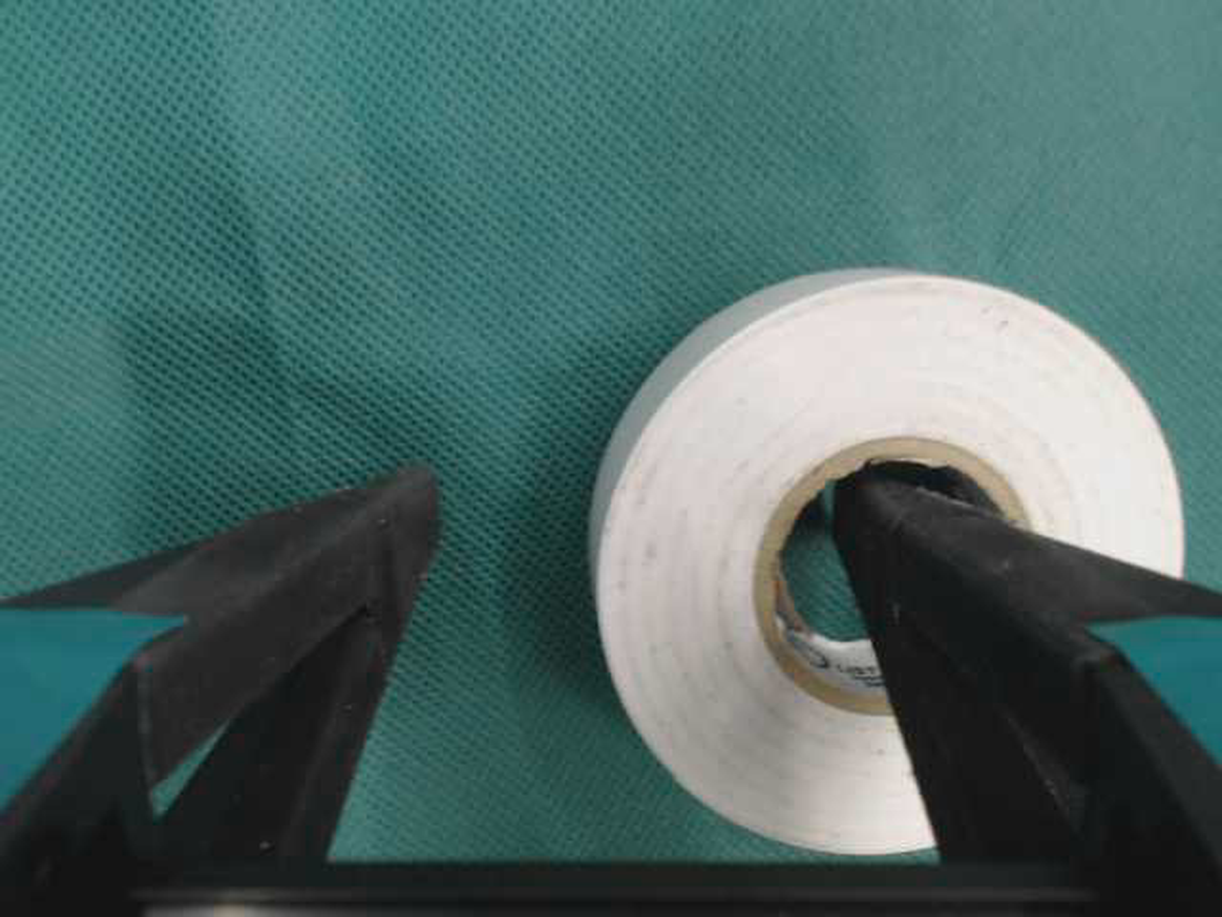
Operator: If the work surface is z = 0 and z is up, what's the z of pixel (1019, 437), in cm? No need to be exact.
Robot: 3 cm
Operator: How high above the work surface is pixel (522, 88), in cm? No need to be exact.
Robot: 0 cm
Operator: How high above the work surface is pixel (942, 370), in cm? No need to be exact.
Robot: 3 cm
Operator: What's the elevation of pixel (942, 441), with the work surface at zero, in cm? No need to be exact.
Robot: 3 cm
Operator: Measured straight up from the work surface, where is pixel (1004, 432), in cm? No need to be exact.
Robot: 3 cm
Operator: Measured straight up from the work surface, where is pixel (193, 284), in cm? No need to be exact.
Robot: 0 cm
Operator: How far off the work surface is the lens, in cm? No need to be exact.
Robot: 16 cm
